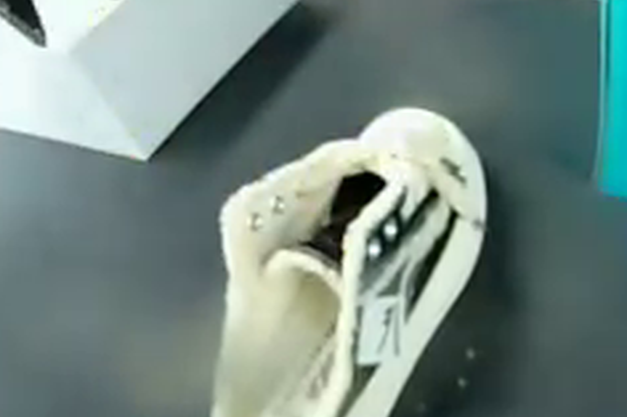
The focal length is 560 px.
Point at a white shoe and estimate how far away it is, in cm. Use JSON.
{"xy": [354, 243], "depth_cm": 25.6}
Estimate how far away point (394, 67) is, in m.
0.48
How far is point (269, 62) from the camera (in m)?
0.56
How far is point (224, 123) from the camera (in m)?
0.52
